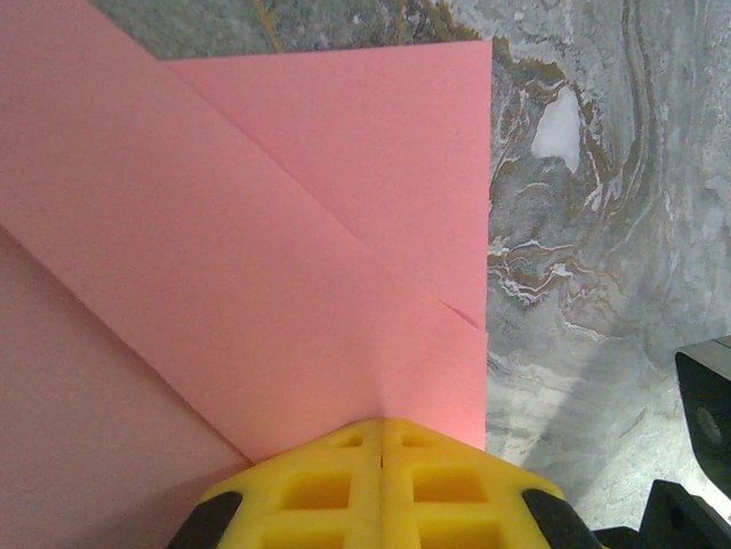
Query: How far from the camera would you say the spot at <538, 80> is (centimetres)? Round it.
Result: Estimated at 10 centimetres.
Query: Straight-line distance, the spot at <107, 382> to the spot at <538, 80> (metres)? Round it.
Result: ~0.10 metres
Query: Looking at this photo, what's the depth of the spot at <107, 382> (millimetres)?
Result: The spot at <107, 382> sits about 66 millimetres away.
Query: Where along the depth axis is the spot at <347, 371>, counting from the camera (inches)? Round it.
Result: Maybe 4 inches.
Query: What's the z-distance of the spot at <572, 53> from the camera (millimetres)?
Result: Around 102 millimetres.
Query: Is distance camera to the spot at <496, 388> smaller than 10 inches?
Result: Yep.
